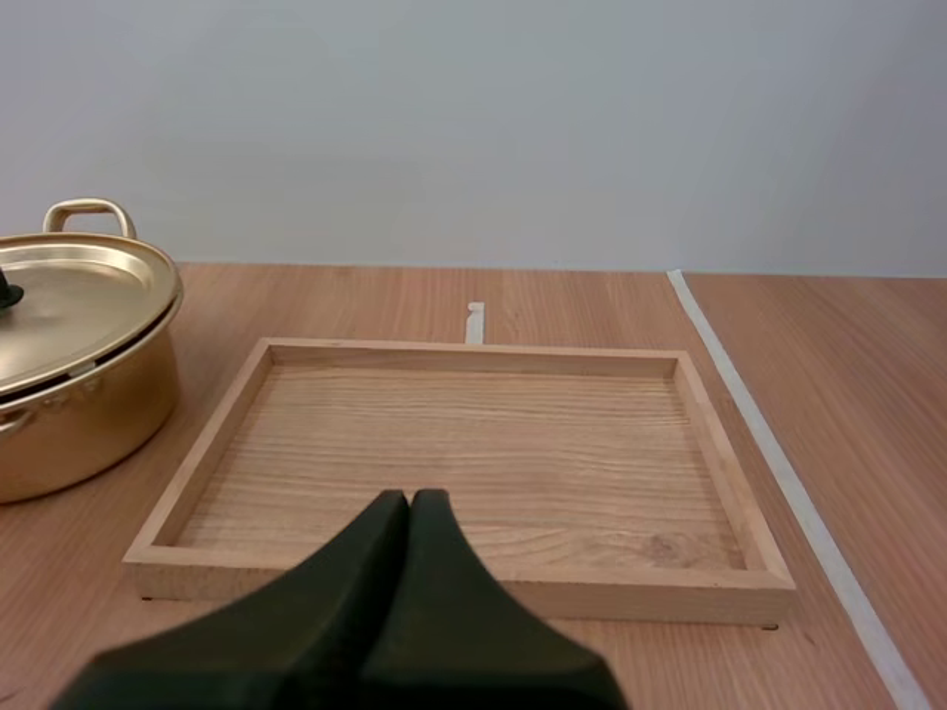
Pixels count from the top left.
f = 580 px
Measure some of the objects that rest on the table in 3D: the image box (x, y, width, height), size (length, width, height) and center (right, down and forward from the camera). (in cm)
- wooden tray: [124, 339, 671, 287]; [25.3, 15.6, 2.3]; [-0.4, 5.0, 28.4] cm

